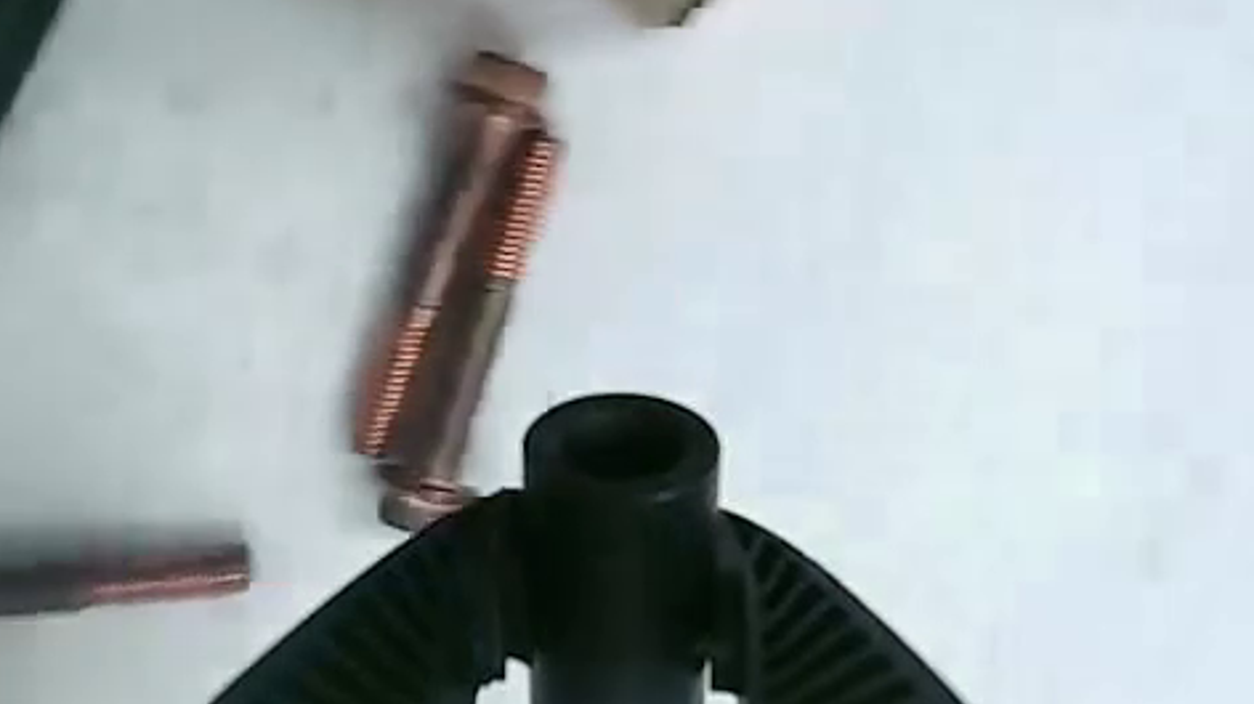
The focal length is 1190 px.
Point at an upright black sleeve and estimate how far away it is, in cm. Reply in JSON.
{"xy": [623, 506], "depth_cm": 11.8}
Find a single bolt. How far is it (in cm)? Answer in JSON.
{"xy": [22, 591], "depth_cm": 20.6}
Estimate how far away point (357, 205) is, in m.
0.213
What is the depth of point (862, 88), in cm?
22.0
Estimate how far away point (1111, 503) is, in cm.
23.7
